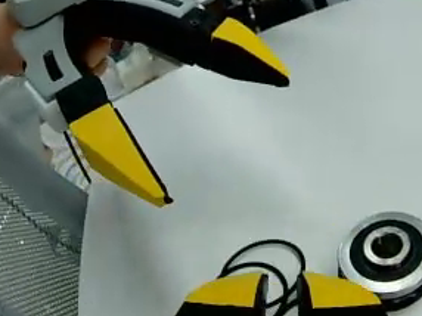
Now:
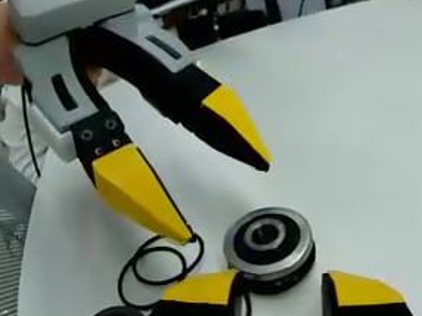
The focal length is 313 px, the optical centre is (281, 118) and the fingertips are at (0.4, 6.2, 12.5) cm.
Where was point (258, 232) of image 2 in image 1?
[378, 242]
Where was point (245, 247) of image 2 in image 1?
[366, 261]
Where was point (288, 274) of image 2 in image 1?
[415, 289]
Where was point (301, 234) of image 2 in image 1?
out of view
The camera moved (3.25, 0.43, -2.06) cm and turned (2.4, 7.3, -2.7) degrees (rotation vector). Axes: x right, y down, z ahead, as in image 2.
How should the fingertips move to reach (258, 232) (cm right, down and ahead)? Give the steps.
In image 1: (378, 242)
Lens distortion: too large to triangulate
Depth by eye ≈ 13.8 cm
Right of the camera ≈ -1.1 cm
Down from the camera ≈ 5.3 cm
From the fingertips = (right, down, depth) − fingertips = (-1.1, 5.3, 13.8) − (0.4, 6.2, 12.5) = (-1.5, -0.9, 1.3) cm
Between the fingers? maybe
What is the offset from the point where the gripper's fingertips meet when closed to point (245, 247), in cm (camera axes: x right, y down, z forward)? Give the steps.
In image 1: (366, 261)
Lens distortion: too large to triangulate
Depth by eye ≈ 13.3 cm
Right of the camera ≈ -1.6 cm
Down from the camera ≈ 5.9 cm
From the fingertips = (right, down, depth) − fingertips = (-1.6, 5.9, 13.3) − (0.4, 6.2, 12.5) = (-2.0, -0.3, 0.8) cm
Between the fingers? maybe
